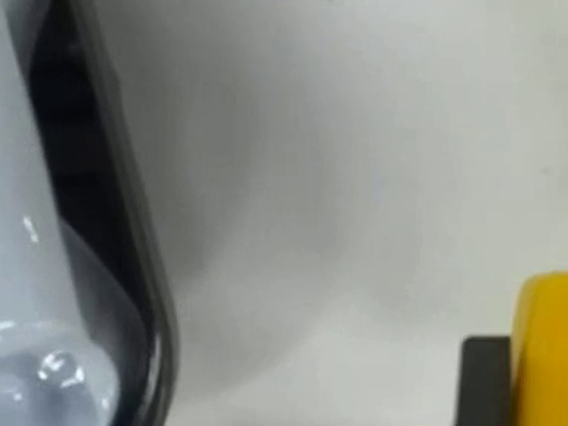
depth reading for point (x=264, y=9):
8.4 inches
depth reading for point (x=142, y=264):
7.2 inches
depth reading for point (x=487, y=219):
8.5 inches
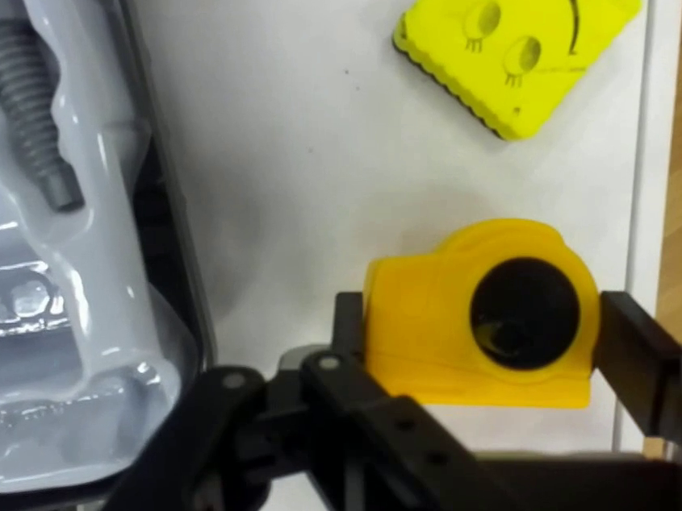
depth reading for point (x=150, y=191):
5.9 inches
depth reading for point (x=486, y=282):
6.3 inches
depth reading for point (x=549, y=93):
6.5 inches
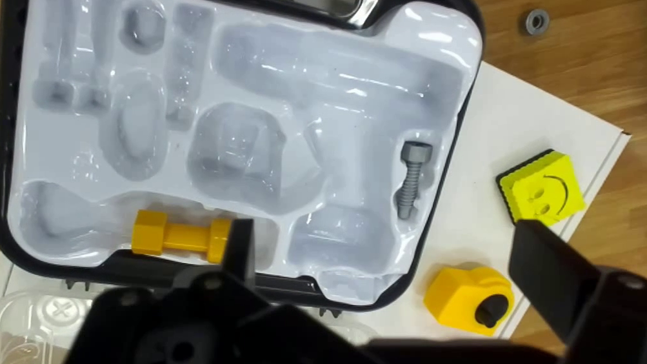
depth reading for point (x=24, y=126):
10.5 inches
depth reading for point (x=547, y=206):
15.0 inches
depth reading for point (x=481, y=287):
15.0 inches
